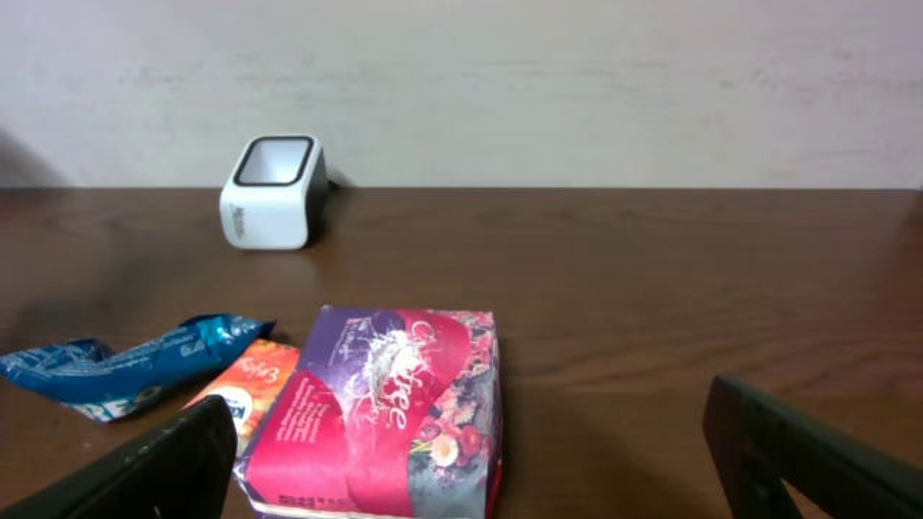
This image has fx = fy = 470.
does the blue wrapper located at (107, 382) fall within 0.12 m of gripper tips No.
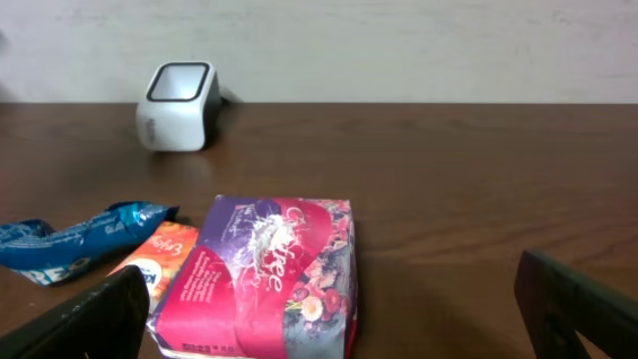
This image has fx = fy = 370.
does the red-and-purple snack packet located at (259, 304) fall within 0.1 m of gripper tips No.
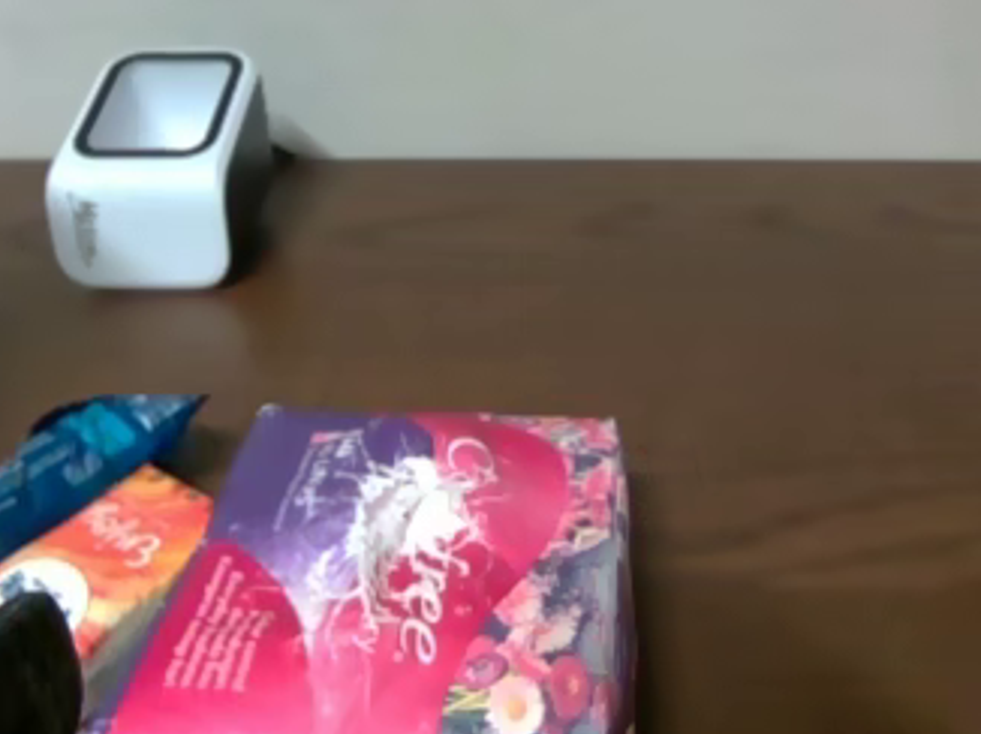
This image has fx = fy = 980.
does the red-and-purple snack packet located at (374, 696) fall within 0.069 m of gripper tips No.
